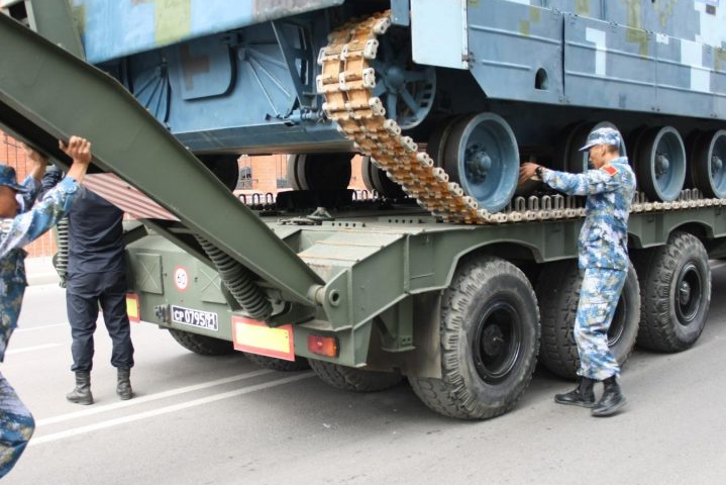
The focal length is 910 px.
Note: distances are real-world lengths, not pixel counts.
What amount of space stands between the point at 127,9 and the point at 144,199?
8.07 feet

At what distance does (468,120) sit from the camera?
5.86 meters

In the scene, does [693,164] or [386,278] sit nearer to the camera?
[386,278]

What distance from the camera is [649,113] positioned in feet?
25.3

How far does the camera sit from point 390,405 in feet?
20.8

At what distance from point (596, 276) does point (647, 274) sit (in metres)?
1.80

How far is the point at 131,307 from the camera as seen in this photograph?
670 centimetres

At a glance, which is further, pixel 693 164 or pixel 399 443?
pixel 693 164

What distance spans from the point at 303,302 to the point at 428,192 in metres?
1.20

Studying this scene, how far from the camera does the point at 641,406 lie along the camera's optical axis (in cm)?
630

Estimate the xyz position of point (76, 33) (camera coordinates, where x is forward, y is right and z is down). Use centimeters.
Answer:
(675, -214, -156)

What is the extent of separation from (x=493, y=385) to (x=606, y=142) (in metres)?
1.78

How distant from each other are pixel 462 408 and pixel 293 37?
254 centimetres

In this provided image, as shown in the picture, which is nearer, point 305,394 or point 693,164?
point 305,394

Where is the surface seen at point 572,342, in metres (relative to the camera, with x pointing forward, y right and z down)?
(6.71, 1.51, 0.72)

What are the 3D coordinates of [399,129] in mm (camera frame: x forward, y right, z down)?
(5244, 205, -641)

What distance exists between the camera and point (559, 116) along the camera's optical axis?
727 cm

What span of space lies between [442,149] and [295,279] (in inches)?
59.1

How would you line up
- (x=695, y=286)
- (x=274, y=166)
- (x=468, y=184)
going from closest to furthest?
(x=468, y=184)
(x=695, y=286)
(x=274, y=166)

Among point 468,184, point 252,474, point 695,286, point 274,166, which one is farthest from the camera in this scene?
point 274,166

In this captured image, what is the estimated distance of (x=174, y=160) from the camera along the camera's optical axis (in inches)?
168

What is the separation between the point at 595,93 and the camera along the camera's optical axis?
676 cm

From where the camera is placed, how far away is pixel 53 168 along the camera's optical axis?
6.61 m
